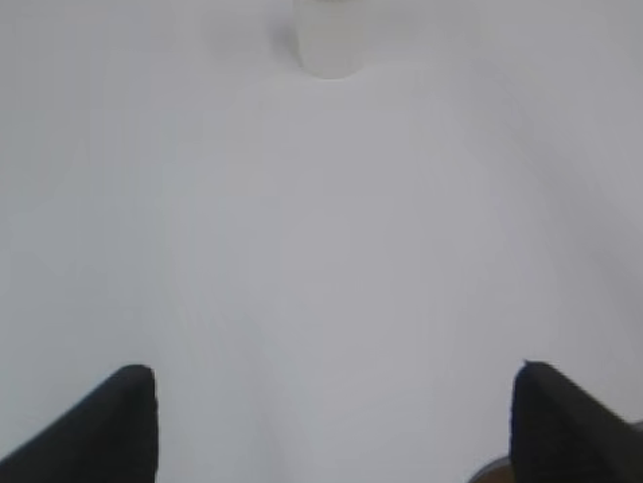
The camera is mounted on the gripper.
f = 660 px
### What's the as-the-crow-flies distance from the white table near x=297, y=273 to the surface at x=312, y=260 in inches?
0.6 in

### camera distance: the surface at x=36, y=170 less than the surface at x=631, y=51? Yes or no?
yes

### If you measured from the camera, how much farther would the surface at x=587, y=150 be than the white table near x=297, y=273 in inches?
2.6 in

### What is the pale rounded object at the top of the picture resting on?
It is resting on a plain white surface.

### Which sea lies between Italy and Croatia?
The Adriatic Sea.

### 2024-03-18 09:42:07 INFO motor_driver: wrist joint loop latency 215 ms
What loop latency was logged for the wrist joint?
The logged wrist joint loop latency was 215 ms.

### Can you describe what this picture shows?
It shows a mostly bare white surface with the bottom of a whitish rounded object at the top, two dark gripper fingers in the lower corners, and part of a brown thing with a curved rim at the bottom right.

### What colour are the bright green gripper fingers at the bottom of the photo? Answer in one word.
Black.

